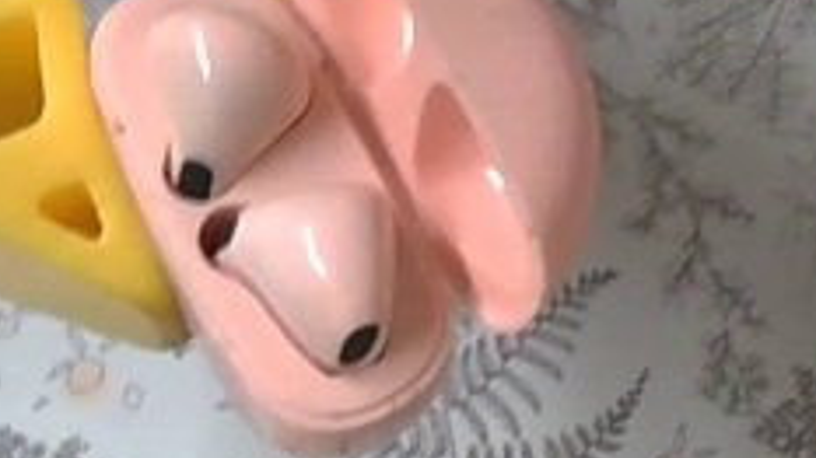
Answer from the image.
If your backpack had only a little room left, which would be harder to squeeze in: the pale earbud at column 309, row 253 or the charging case at column 450, row 106? the charging case
If a short strip of tape had to go all the way around its width, which is it less likely to reach around, the charging case at column 450, row 106 or the pale earbud at column 309, row 253? the charging case
